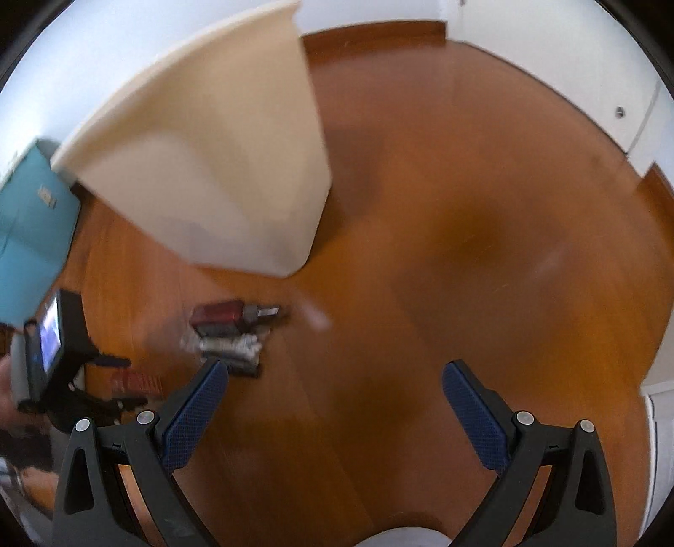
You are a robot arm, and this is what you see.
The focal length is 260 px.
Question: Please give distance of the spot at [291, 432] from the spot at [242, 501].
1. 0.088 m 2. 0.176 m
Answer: 1. 0.088 m

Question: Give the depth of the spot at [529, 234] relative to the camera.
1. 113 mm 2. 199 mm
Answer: 2. 199 mm

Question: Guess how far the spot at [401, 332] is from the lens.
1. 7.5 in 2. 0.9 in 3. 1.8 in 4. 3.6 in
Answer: 1. 7.5 in

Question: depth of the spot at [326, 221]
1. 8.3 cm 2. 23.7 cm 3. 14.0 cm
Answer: 2. 23.7 cm

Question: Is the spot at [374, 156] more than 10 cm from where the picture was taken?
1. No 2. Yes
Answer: 2. Yes

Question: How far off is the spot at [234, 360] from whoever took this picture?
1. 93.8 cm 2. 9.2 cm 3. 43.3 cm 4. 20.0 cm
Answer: 4. 20.0 cm

